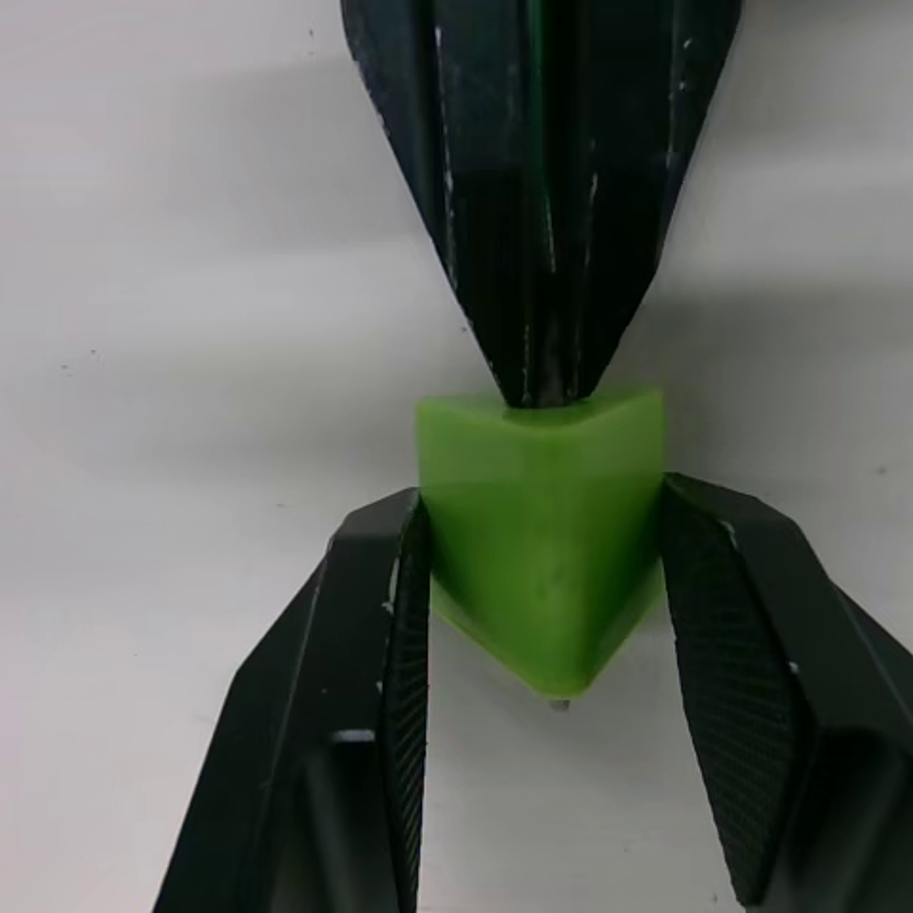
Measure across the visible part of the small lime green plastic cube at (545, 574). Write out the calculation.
True size ~ 3.1 cm
Opposite edges: (540, 411), (549, 696)
Size in the image = sqrt((549 - 540)**2 + (696 - 411)**2) = 285 px
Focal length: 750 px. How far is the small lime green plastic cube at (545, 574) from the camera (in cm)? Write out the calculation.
Distance = focal length * true size / size in the image = 750 * 3.1 / 285 = 8.2 cm
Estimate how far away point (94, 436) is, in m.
0.110
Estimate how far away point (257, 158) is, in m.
0.105
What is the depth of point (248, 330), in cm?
10.7
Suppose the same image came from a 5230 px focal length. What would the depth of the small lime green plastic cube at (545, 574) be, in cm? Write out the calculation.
Distance = focal length * true size / size in the image = 5230 * 3.1 / 285 = 56.9 cm
